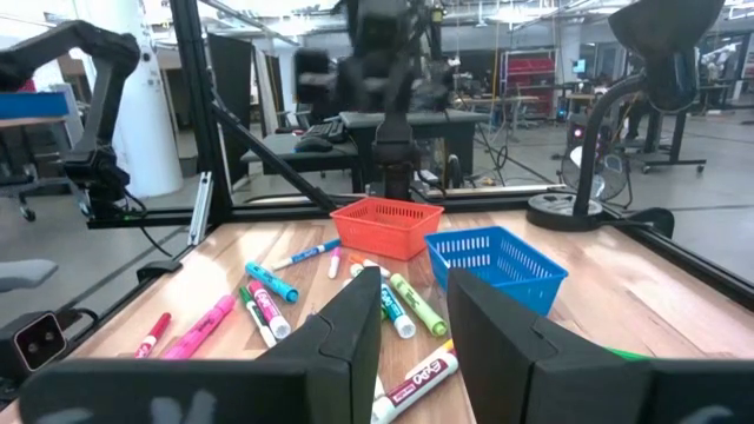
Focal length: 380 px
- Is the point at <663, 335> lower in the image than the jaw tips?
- Yes.
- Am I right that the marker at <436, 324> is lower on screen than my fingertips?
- Yes.
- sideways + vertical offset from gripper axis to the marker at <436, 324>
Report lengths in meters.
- 0.047m to the right / 0.187m down.
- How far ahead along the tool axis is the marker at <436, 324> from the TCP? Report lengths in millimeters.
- 231mm.
